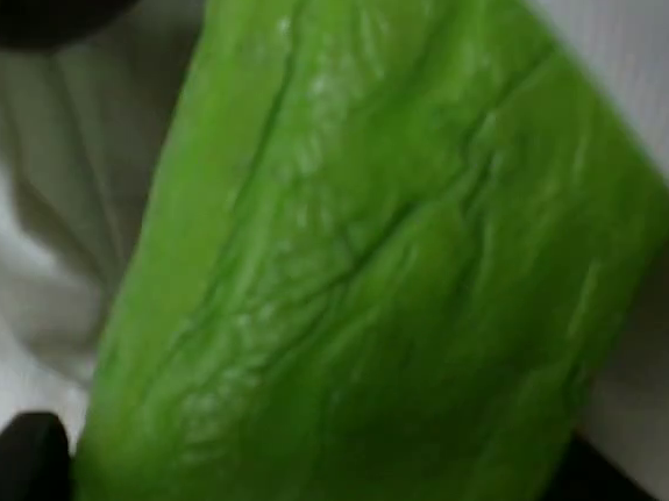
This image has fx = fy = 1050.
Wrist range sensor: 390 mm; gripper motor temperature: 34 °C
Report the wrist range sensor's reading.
The wrist range sensor reads 390 mm.
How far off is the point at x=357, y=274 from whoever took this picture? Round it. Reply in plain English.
The range from the camera to the point at x=357, y=274 is 8 cm.
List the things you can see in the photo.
A wrinkled green object, pale fabric-like material, and dark shapes at the edges.
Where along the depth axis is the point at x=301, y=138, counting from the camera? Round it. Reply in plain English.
From the lens, the point at x=301, y=138 is about 8 cm away.
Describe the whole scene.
A bright green object with a wrinkled, slightly shiny surface fills most of the view. Behind it is pale, whitish material, with folds visible on the left. Dark shapes show at the upper left and along the lower edges, and the picture is somewhat blurry.
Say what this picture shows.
This is a blurry close-up of a wrinkled green object in front of a pale, partly folded background.
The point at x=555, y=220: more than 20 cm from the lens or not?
no
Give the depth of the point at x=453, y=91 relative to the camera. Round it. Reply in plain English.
The point at x=453, y=91 lies at roughly 8 cm from the camera.
